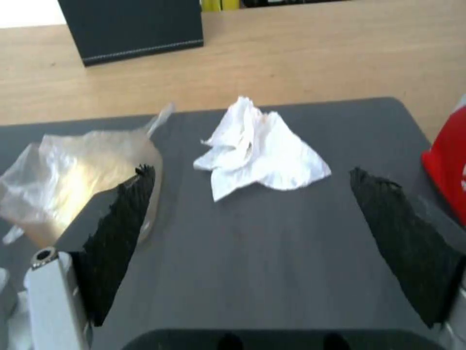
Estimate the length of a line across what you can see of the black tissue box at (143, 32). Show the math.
True size ≈ 19.7 cm
Edge pixels: (71, 32), (202, 32)
Apparent size = 202 − 71 = 131 px
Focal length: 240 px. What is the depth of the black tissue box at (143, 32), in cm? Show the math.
Depth = focal length × true size ÷ apparent size = 240 × 19.7 ÷ 131 = 36.1 cm
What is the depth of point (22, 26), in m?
0.500
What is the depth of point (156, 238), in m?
0.205
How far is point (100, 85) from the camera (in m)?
0.351
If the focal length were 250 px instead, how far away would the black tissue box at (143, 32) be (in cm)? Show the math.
Depth = focal length × true size ÷ apparent size = 250 × 19.7 ÷ 131 = 37.6 cm
